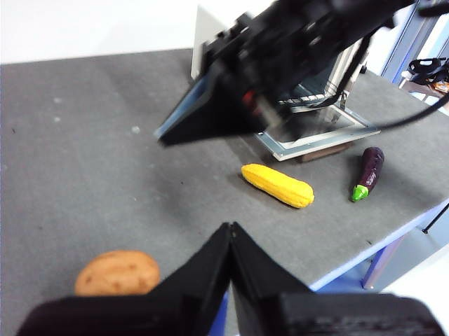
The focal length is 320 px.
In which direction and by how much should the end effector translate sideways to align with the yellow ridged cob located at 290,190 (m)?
Something like 0.101 m right.
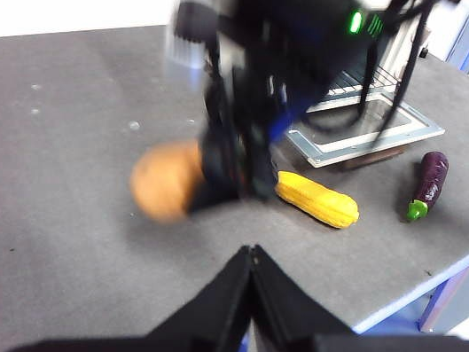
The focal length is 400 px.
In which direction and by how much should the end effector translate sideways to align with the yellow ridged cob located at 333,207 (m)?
Something like 0.108 m right.
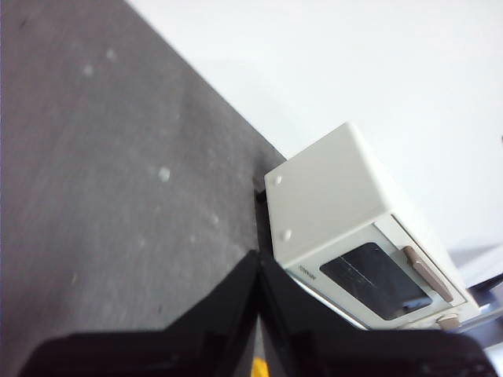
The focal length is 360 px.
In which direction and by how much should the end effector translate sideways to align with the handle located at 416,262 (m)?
Something like 0.202 m right.
